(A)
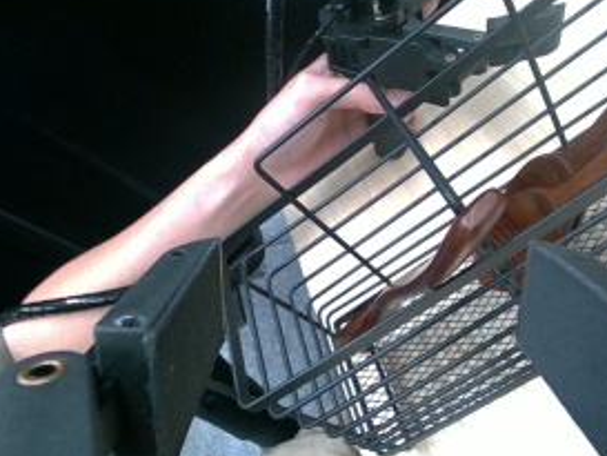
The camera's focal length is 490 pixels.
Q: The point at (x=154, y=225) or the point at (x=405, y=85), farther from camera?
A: the point at (x=154, y=225)
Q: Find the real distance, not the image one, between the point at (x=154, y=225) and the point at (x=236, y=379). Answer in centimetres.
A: 19.3 centimetres
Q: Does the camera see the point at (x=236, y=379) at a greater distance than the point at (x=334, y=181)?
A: no
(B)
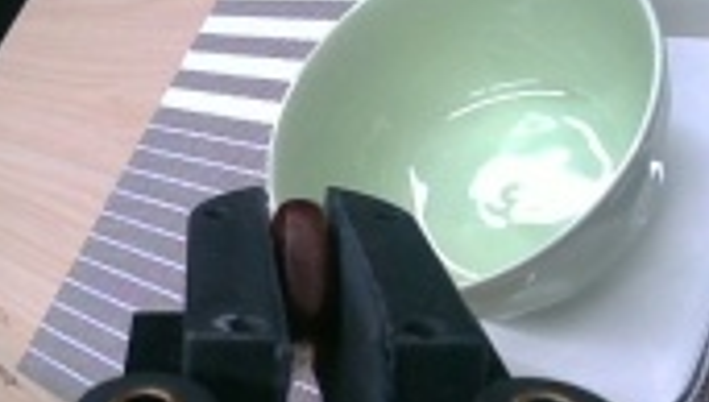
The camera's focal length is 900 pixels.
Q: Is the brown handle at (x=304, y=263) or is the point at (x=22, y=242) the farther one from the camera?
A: the point at (x=22, y=242)
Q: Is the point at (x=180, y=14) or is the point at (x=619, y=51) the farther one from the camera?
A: the point at (x=180, y=14)
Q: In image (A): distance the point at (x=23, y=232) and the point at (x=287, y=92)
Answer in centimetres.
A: 100.7 centimetres
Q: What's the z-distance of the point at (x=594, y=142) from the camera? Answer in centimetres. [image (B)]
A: 30.8 centimetres
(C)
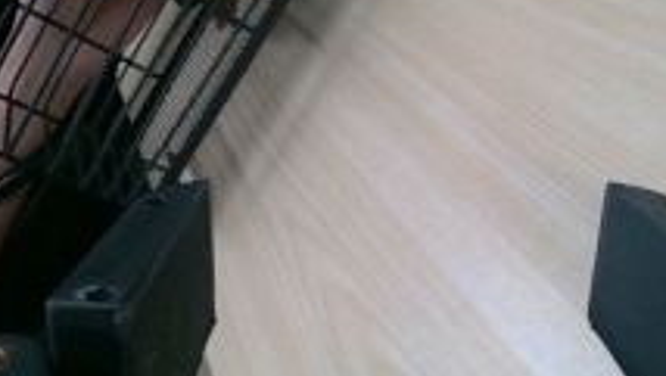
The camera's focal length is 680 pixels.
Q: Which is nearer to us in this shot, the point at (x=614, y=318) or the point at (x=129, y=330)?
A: the point at (x=129, y=330)
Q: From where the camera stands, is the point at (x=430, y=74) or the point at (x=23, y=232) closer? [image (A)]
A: the point at (x=430, y=74)
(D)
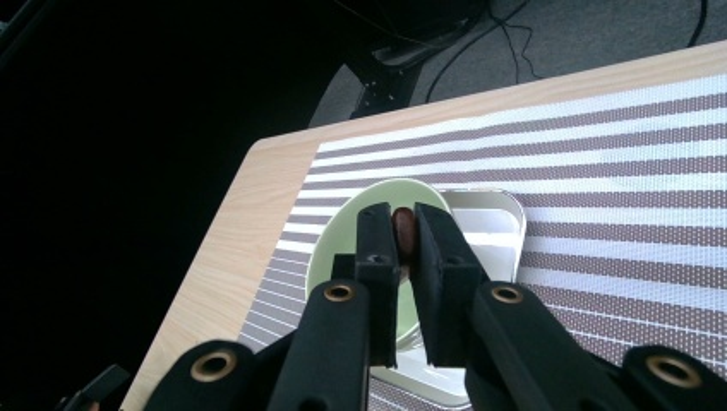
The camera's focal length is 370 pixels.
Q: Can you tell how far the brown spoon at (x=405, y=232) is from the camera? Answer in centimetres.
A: 10.1 centimetres
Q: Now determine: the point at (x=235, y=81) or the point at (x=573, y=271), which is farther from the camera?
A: the point at (x=235, y=81)
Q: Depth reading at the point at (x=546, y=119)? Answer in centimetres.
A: 29.8 centimetres
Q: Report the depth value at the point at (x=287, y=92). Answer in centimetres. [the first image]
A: 28.7 centimetres
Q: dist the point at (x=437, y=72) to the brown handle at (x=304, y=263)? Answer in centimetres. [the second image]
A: 23.3 centimetres
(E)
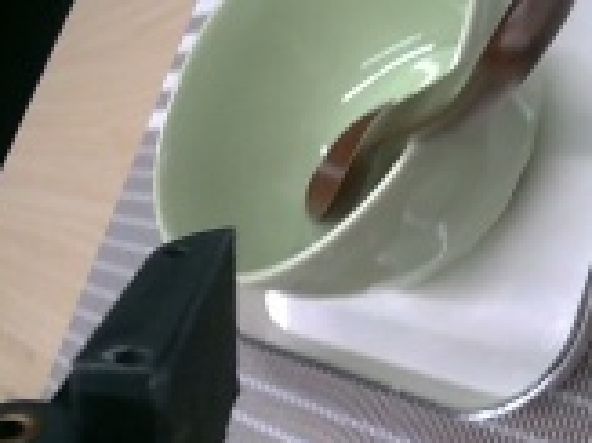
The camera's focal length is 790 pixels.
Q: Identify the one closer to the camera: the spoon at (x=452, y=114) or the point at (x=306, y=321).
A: the spoon at (x=452, y=114)
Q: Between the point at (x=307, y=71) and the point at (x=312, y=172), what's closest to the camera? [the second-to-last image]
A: the point at (x=312, y=172)
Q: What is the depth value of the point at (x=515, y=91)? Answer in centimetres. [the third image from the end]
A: 20.2 centimetres
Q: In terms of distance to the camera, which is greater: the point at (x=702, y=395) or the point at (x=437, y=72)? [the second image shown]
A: the point at (x=437, y=72)
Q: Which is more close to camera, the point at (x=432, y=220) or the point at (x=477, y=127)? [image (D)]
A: the point at (x=432, y=220)
